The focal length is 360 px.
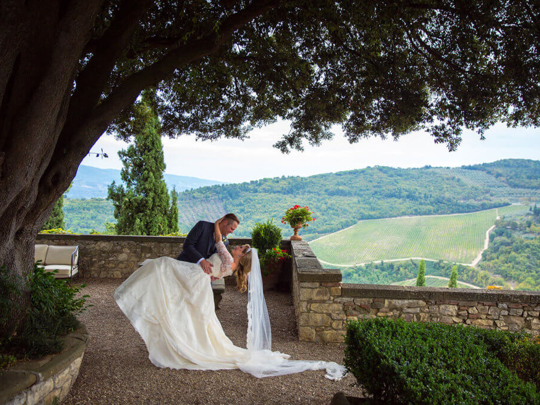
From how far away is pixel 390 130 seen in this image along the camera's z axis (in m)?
6.79

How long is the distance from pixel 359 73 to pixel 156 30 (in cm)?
332

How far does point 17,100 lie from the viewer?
323cm

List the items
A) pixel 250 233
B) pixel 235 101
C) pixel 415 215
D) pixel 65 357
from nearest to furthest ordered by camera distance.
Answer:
pixel 65 357
pixel 235 101
pixel 250 233
pixel 415 215

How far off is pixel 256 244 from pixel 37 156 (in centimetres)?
582

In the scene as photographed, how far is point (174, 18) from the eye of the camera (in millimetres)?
5426

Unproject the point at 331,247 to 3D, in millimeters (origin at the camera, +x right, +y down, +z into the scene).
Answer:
(5462, 3992, 32302)

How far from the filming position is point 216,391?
140 inches

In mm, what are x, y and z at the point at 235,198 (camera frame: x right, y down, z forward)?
(-2636, -343, 28215)

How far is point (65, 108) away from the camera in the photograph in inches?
135

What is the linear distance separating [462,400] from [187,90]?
5934 mm

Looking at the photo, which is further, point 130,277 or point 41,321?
point 130,277

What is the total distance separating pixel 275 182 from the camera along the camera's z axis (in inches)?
1297

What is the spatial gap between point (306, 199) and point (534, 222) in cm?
1971

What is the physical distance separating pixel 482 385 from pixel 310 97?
522 cm

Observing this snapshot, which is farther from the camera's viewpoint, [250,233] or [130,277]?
[250,233]

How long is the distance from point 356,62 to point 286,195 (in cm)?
2654

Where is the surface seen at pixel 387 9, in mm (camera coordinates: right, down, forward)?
(1403, -2307, 4322)

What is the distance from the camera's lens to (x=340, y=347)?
493 centimetres

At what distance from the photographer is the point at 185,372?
392cm

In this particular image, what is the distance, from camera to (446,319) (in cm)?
499

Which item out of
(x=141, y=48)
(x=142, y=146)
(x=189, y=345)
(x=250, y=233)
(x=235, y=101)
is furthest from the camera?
(x=142, y=146)

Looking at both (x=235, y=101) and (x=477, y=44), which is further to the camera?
(x=235, y=101)
